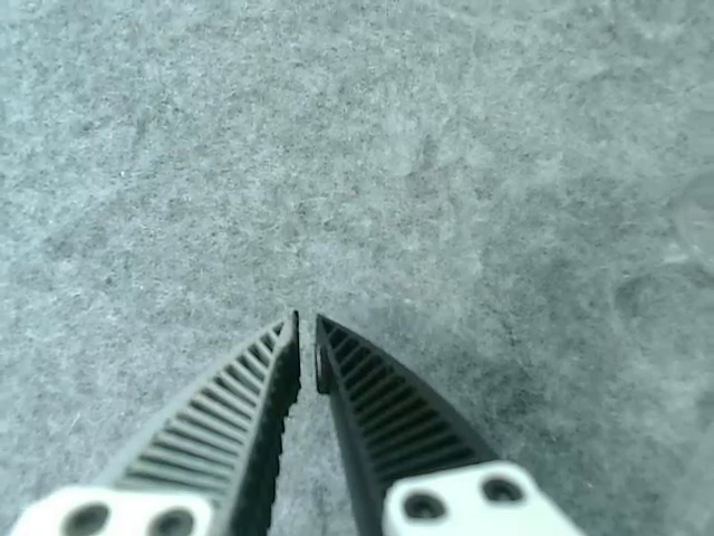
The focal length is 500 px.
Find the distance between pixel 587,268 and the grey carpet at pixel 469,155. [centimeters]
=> 5.1
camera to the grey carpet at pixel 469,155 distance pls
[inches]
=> 6.5
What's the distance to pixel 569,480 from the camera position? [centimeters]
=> 13.9
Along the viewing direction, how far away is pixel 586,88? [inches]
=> 6.7
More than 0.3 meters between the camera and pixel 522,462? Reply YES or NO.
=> NO
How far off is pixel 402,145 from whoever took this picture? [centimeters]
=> 16.7
